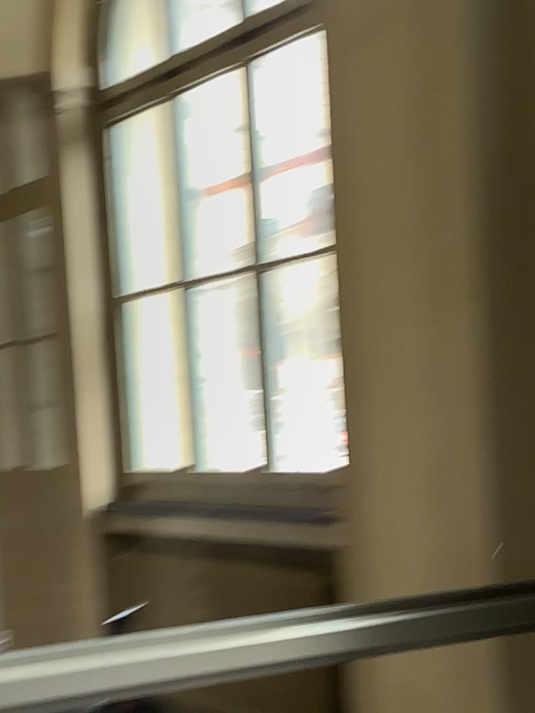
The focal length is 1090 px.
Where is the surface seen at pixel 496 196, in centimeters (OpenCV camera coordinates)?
(52, -36, 253)

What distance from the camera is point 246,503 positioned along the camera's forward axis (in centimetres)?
466

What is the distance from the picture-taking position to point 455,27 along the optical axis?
8.40 feet

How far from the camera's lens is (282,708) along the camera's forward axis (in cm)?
441

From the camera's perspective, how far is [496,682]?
2.53m

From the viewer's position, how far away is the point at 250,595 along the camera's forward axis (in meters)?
4.61

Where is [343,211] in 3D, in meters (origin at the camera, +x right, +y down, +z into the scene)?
(0.20, -0.39, 3.00)

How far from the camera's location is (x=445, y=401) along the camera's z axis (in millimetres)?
2606

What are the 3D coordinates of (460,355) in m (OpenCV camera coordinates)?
(0.45, 0.00, 2.56)

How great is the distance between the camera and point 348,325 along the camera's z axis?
9.86ft

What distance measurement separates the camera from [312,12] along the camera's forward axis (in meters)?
4.21

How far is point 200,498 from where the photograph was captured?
4.94 m
